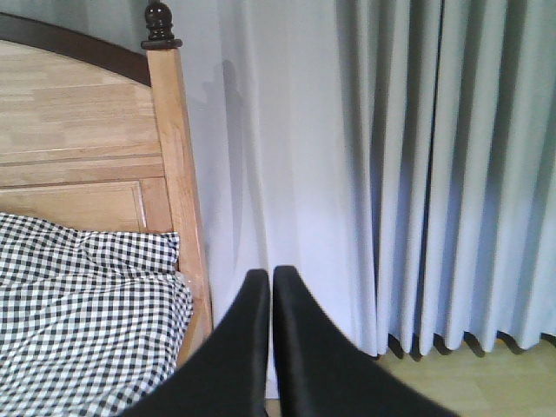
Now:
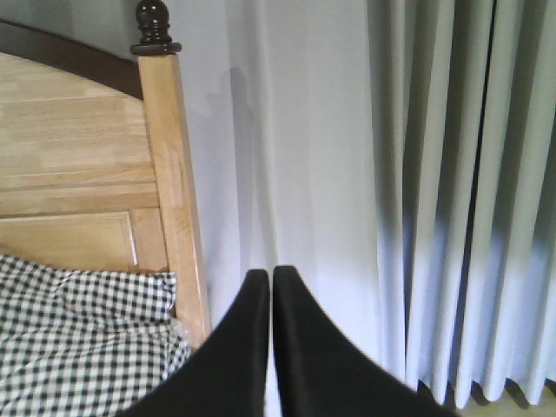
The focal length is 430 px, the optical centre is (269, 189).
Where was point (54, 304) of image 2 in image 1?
[78, 256]
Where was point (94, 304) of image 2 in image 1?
[111, 257]
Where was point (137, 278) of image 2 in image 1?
[147, 237]
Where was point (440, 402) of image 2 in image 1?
[408, 353]
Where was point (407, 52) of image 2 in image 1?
[372, 46]
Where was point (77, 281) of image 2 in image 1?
[97, 238]
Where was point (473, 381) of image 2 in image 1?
[435, 334]
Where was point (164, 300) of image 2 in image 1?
[169, 254]
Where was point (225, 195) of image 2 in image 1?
[219, 169]
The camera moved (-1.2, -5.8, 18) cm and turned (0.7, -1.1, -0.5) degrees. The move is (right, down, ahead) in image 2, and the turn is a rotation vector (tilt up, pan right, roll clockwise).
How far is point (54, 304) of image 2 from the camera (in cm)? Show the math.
In image 1: (78, 256)
Lens distortion: small
Corrected for the turn = (78, 256) rotated by (-0.7, 1.1, 0.5) degrees = (87, 259)
Parallax in y = 259 - 304 = -45 px
Pixels from centre = 259 - 189 = 70 px
Depth = (focal length * move down - pixels from centre * move ahead) / parallax = (430 * (-5.8) - 70 * 18) / (-45) = (-2494 - 1260) / (-45) = -3754 / (-45) = 83.4 cm
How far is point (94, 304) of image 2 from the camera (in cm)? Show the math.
In image 1: (111, 257)
Lens distortion: small
Corrected for the turn = (111, 257) rotated by (-0.7, 1.1, 0.5) degrees = (119, 261)
Parallax in y = 261 - 304 = -43 px
Pixels from centre = 261 - 189 = 72 px
Depth = (focal length * move down - pixels from centre * move ahead) / parallax = (430 * (-5.8) - 72 * 18) / (-43) = (-2494 - 1296) / (-43) = -3790 / (-43) = 88.1 cm
